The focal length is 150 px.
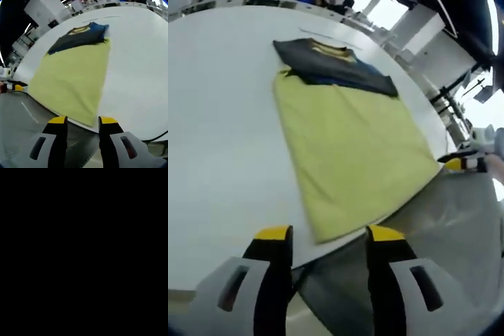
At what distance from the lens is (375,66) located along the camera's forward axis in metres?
0.44

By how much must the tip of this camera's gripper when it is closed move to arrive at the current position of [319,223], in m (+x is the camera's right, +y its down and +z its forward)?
(-0.006, 0.006, 0.013)

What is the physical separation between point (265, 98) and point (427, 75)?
5480mm

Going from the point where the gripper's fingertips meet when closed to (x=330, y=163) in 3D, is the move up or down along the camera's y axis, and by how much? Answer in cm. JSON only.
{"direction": "up", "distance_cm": 5.3}

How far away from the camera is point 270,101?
0.16 meters

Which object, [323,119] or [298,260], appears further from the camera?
[323,119]

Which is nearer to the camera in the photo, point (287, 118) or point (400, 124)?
point (287, 118)

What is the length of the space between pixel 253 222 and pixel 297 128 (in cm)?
11.2

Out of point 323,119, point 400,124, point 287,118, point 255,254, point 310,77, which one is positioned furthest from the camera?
point 400,124

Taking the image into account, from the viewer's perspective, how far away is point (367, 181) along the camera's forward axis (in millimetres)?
189

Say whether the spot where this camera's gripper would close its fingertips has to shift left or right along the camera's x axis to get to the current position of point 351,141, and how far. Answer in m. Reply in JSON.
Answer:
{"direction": "right", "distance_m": 0.031}

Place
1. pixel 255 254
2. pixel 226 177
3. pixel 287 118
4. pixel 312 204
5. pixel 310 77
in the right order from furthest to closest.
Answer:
pixel 310 77
pixel 287 118
pixel 312 204
pixel 226 177
pixel 255 254

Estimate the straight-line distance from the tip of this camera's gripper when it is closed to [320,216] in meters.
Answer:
0.02

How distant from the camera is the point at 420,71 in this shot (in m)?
3.66

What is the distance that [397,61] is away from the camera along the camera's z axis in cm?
271.0

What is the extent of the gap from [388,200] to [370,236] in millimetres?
121

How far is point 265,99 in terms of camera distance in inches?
6.32

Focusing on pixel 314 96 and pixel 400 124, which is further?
pixel 400 124

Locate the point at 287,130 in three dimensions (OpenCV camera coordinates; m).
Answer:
(-0.054, -0.043, 0.159)

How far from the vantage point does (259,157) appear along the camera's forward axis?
0.13 metres

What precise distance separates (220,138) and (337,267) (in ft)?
0.58

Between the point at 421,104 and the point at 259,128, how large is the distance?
631mm

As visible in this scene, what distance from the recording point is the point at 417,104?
48.5cm

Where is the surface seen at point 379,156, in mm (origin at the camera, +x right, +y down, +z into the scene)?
(66, -16, 220)

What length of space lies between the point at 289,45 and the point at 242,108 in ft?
0.76

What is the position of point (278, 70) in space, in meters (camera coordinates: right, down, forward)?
(-0.091, -0.157, 0.191)

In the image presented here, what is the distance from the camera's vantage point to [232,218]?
0.10m
